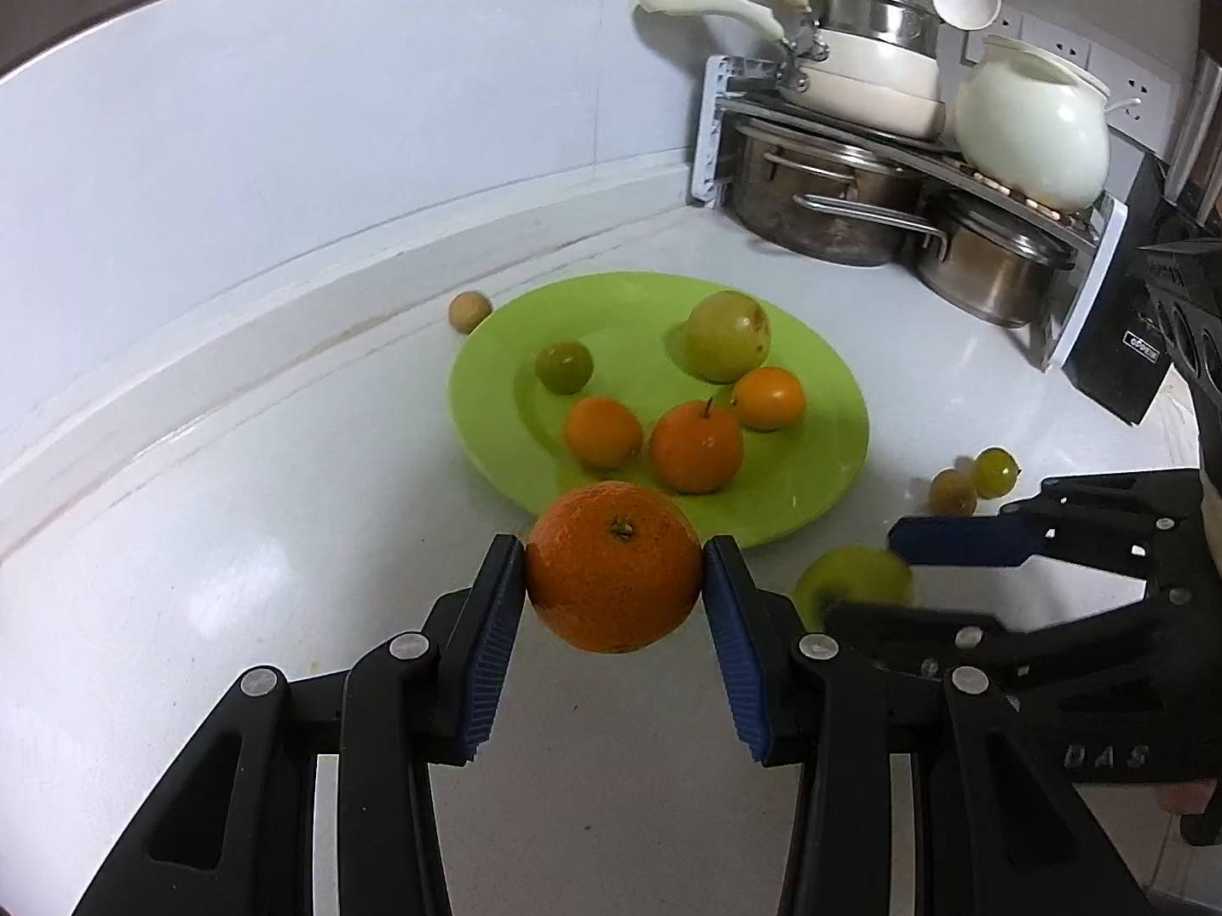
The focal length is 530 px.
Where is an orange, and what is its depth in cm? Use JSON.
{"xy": [611, 557], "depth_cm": 10.4}
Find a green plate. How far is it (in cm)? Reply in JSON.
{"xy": [625, 314], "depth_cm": 33.0}
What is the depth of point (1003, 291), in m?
0.374
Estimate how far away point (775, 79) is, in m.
0.476
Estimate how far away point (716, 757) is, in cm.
14.8
